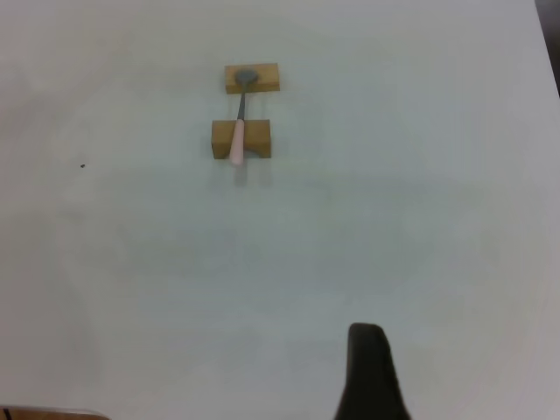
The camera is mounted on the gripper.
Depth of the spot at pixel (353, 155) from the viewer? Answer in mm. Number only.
519
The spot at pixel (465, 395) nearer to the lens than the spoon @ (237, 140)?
yes
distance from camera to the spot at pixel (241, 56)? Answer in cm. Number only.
58.4
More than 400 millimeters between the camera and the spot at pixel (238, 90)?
yes
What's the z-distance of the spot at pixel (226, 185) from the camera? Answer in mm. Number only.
504
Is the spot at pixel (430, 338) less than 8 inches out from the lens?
no
